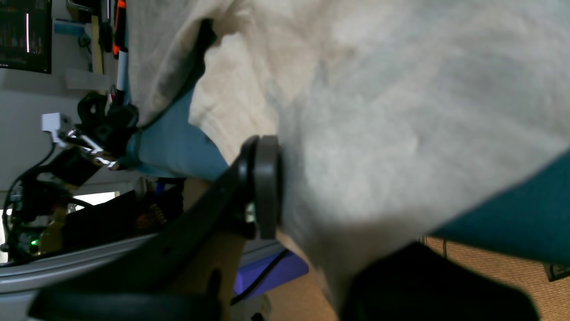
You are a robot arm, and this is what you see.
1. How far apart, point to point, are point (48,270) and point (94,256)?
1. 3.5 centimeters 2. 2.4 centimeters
1.
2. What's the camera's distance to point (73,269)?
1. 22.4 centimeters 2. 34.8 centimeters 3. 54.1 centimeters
1.
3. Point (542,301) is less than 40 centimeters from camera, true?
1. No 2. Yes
1.
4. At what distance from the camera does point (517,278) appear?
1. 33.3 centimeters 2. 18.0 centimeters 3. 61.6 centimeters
3.
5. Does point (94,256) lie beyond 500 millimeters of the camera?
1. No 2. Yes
1.
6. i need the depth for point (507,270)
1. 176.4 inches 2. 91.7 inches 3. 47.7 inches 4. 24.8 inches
4.
